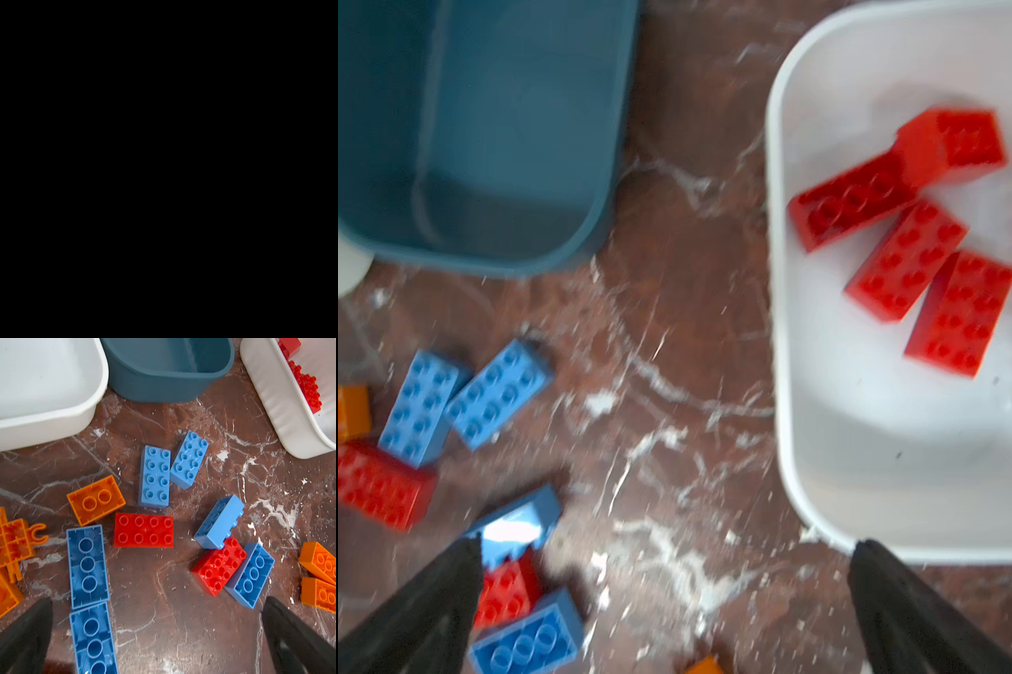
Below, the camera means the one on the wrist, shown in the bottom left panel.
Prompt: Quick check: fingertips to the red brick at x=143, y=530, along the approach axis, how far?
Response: 0.117m

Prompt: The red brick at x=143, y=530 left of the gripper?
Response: yes

